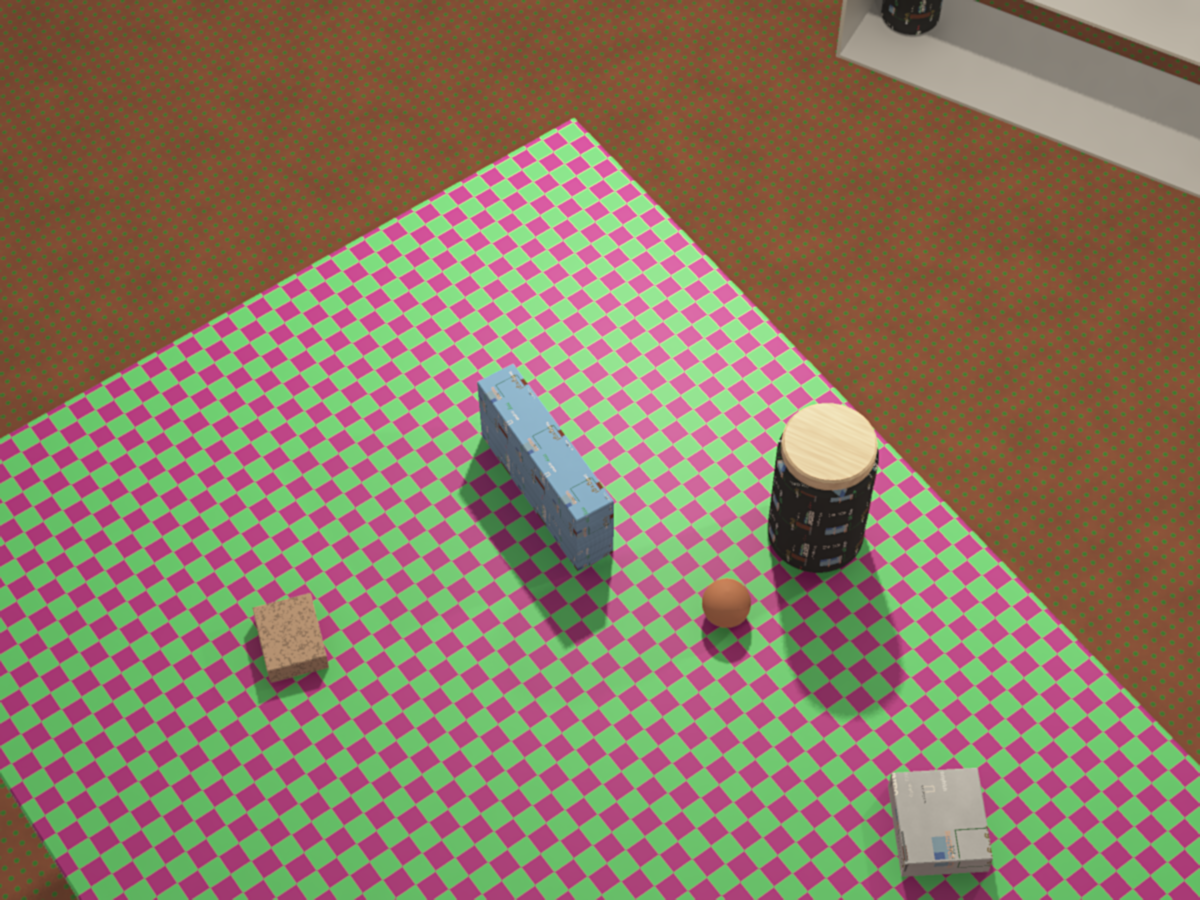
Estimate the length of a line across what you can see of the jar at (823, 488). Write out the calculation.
Physical span ≈ 8.4 cm
Edges: (773, 479), (871, 497)
Span in the image = sqrt((871 - 773)^2 + (497 - 479)^2) = 100 px
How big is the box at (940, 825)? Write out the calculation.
Physical span ≈ 8.4 cm
Edges: (933, 771), (947, 873)
Span in the image = sqrt((947 - 933)^2 + (873 - 771)^2) = 103 px
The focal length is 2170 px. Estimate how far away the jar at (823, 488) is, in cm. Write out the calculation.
Depth = focal length * physical span / span in the image = 2170 * 8.4 / 100 = 182.3 cm
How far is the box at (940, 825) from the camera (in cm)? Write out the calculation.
Depth = focal length * physical span / span in the image = 2170 * 8.4 / 103 = 177.0 cm
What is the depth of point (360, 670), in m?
1.868
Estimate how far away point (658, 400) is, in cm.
201.8
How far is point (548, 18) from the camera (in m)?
3.228
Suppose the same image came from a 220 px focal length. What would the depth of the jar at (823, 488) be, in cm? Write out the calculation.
Depth = focal length * physical span / span in the image = 220 * 8.4 / 100 = 18.5 cm
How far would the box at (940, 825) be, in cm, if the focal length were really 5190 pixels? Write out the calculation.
Depth = focal length * physical span / span in the image = 5190 * 8.4 / 103 = 423.3 cm
